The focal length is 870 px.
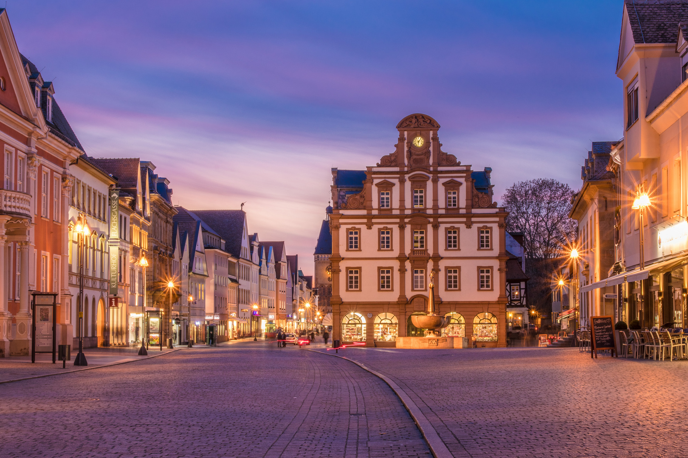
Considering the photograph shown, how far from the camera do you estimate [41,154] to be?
40062 mm

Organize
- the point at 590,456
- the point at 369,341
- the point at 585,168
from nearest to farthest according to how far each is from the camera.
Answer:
the point at 590,456 → the point at 585,168 → the point at 369,341

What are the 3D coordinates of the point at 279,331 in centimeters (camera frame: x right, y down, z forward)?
(-535, 853, 7238)

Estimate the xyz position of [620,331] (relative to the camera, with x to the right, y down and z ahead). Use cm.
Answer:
(910, 339, 2867)

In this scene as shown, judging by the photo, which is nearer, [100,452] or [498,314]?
[100,452]

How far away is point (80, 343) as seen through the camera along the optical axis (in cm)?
3130

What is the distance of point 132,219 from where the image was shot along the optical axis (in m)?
62.8

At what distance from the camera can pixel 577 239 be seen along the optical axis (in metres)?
68.5

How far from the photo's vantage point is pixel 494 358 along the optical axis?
3341 cm

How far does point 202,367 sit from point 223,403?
47.1 ft

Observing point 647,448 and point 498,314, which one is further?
point 498,314

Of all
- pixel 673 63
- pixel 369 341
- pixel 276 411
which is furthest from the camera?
pixel 369 341

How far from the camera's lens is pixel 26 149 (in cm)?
3797

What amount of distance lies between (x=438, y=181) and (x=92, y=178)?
100 ft

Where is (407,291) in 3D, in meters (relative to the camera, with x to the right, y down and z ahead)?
(5.27, 5.17, 71.81)

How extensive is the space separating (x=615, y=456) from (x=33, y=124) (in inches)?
1353

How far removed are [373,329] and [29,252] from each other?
127 feet

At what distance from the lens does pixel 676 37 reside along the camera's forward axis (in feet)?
102

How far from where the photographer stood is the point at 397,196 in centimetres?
7238

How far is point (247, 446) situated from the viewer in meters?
10.4

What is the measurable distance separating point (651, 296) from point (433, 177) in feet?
131

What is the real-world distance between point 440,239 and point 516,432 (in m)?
62.0

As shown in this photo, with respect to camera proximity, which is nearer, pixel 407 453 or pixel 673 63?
pixel 407 453
